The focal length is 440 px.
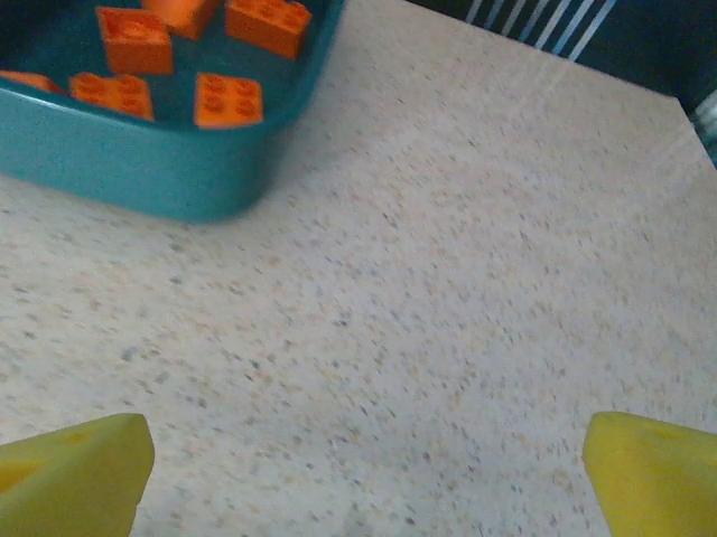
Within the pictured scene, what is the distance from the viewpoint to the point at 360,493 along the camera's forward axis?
0.160 meters

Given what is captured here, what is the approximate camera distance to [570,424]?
0.661ft

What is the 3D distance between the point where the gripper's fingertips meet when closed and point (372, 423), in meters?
0.087

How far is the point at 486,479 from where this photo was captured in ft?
0.579

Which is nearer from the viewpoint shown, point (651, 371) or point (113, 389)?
point (113, 389)

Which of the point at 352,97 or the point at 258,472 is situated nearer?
the point at 258,472

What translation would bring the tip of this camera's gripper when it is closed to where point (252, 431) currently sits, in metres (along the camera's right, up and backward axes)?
(-0.041, -0.024, -0.069)

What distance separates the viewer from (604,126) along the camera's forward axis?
1.224 feet

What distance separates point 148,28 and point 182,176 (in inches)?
5.61

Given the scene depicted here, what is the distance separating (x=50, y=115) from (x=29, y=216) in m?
0.065

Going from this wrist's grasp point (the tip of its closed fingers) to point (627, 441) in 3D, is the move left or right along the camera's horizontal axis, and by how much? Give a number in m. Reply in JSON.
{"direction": "right", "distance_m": 0.048}

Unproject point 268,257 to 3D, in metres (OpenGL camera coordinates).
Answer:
(-0.043, 0.007, -0.206)

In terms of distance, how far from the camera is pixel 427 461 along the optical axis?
0.174 meters

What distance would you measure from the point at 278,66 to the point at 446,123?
0.395ft

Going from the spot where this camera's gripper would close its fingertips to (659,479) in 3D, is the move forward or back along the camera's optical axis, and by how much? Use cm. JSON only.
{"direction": "back", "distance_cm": 2.1}

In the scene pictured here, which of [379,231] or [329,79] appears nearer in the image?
[379,231]

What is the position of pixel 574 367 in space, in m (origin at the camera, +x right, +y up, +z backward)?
(0.108, -0.048, -0.220)

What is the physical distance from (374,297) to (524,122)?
219 mm

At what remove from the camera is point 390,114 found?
0.971 feet

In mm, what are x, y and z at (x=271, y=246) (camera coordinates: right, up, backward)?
(-42, 13, -210)

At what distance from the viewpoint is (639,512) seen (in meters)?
0.077

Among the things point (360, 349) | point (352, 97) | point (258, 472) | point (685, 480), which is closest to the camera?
point (685, 480)

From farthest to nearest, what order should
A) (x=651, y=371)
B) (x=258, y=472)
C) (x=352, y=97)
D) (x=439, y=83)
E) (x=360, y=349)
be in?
1. (x=439, y=83)
2. (x=352, y=97)
3. (x=651, y=371)
4. (x=360, y=349)
5. (x=258, y=472)

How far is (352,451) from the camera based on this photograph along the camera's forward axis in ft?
0.552

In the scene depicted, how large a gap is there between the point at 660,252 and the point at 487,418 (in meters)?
0.198

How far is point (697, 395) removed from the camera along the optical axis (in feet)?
0.765

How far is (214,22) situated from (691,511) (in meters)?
0.339
